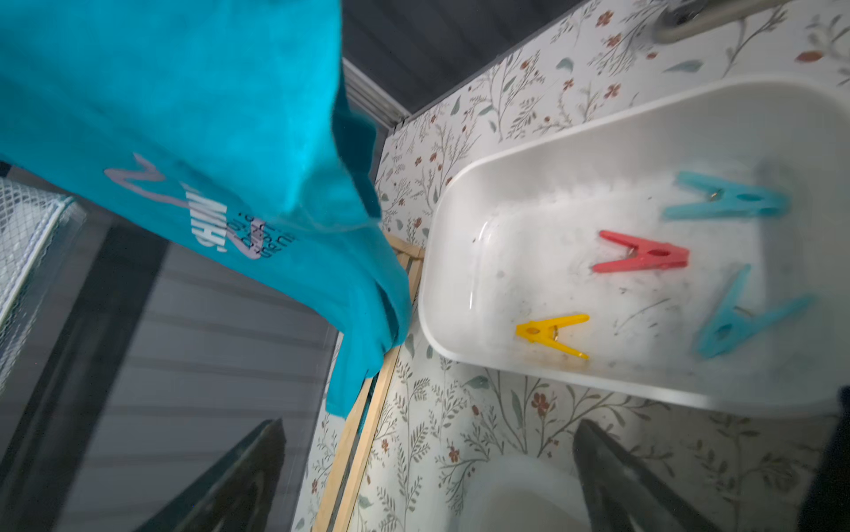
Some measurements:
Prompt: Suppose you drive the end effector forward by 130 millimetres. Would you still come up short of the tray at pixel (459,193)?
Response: Yes.

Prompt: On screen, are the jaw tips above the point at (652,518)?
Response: Yes.

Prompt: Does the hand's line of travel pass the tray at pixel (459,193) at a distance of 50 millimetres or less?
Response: Yes.

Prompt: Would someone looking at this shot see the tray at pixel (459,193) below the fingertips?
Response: No.

